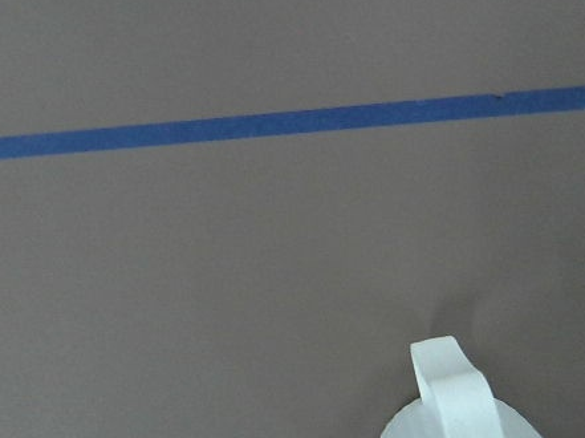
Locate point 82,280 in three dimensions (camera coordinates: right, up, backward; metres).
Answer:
(-0.099, -0.029, -0.287)

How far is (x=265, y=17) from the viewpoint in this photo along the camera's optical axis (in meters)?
0.28

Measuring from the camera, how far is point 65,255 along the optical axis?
28.7 cm

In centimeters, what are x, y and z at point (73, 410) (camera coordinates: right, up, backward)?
(-10.5, -9.2, -29.0)

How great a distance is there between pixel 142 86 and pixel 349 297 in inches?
5.26

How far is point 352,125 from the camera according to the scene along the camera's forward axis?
27.5 centimetres

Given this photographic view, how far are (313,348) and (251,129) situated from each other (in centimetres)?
10.3

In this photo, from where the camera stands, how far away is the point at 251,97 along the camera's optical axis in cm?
27.8

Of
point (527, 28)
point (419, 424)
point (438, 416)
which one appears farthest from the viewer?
point (527, 28)

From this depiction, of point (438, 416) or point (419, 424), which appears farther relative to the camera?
point (419, 424)

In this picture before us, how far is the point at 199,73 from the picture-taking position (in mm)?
279

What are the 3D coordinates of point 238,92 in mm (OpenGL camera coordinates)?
(-24, 56, -278)

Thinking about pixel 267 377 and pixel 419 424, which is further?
pixel 267 377

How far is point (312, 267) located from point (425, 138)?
0.07 m

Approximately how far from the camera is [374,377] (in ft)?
0.92

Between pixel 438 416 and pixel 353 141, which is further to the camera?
pixel 353 141

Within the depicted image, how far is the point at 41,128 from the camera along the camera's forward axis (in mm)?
285

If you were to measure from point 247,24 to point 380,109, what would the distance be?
0.07m

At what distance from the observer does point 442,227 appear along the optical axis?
275 millimetres

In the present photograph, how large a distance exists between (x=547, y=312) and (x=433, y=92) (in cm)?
10.9

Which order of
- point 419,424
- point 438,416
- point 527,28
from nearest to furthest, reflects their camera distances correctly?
1. point 438,416
2. point 419,424
3. point 527,28

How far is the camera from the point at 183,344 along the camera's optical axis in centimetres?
28.5

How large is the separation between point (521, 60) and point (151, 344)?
0.681ft
